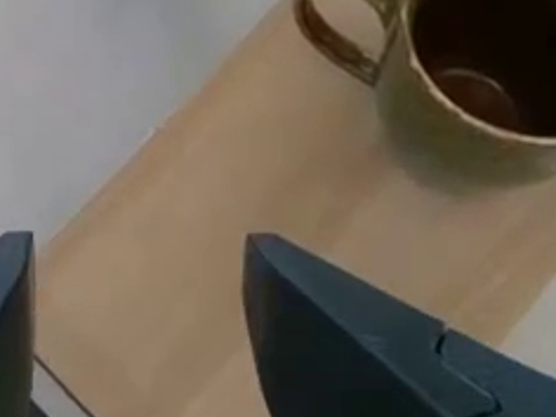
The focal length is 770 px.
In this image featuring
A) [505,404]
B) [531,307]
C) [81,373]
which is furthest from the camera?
[531,307]

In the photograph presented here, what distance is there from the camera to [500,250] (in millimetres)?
434

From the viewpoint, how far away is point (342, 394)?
8.5 centimetres

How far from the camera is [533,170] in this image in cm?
34.5

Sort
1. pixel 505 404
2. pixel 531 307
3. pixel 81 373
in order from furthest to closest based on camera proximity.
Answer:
pixel 531 307, pixel 81 373, pixel 505 404

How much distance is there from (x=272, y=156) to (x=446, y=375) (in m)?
0.368

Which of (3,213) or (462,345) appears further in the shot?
(3,213)

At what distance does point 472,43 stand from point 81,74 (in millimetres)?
230

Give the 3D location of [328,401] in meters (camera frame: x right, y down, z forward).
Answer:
(0.005, 0.021, 0.088)

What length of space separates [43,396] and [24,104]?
0.182 meters

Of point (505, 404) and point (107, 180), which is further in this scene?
point (107, 180)

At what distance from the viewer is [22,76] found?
0.474 meters

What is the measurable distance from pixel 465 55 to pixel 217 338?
0.193 meters

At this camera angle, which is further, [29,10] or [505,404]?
[29,10]

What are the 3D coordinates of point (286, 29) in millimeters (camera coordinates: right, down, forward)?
(4, -105, 457)

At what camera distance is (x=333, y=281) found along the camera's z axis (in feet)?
0.309

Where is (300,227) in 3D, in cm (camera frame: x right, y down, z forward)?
(1.0, 1.0, 43.6)

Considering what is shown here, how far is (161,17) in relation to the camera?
19.34 inches

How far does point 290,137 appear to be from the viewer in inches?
17.44

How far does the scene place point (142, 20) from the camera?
0.490 metres

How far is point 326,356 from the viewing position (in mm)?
88

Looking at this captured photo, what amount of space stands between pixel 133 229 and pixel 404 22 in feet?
0.611

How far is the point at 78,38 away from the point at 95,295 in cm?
17.6
